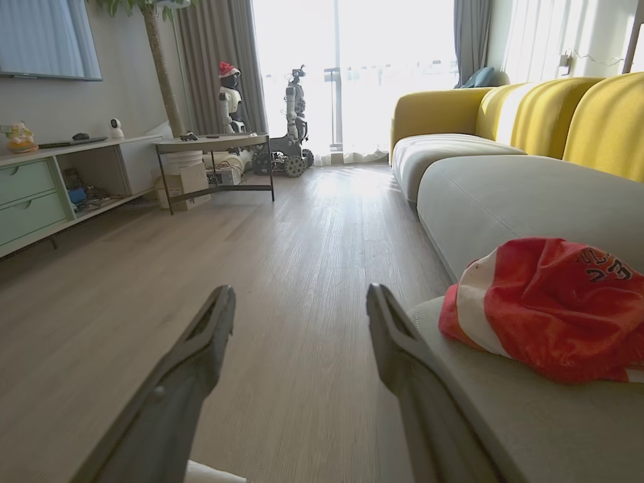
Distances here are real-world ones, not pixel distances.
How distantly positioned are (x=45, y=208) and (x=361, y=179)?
2297 mm

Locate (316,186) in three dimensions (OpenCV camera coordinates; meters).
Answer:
(-0.048, -0.465, 2.863)

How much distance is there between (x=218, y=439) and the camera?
0.67 m

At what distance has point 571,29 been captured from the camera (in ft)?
6.67

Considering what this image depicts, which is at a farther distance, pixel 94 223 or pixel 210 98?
pixel 210 98

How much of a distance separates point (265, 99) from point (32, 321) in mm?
3251

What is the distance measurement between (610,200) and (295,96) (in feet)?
9.52

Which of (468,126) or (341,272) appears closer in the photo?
(341,272)

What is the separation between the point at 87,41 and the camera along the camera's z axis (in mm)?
2132

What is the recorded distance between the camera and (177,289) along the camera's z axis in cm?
128.1

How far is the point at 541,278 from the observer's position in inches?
12.26

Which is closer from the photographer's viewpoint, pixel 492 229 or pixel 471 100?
pixel 492 229

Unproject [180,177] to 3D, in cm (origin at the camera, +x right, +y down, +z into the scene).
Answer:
(-98.6, -44.6, 226.4)

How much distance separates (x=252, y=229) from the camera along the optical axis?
193.0 cm

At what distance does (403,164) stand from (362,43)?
216.4 cm

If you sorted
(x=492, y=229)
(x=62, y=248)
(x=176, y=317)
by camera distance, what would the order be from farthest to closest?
(x=62, y=248) → (x=176, y=317) → (x=492, y=229)

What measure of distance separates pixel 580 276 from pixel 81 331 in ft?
4.24

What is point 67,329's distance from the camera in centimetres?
105.0

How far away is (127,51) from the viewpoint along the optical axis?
2590 millimetres

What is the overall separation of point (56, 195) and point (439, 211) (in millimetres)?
1791

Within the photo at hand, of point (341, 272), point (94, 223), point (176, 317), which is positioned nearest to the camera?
point (176, 317)

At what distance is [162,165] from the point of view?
2.28 meters

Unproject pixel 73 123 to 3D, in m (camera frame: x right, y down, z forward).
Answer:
(-1.635, -0.776, 2.058)
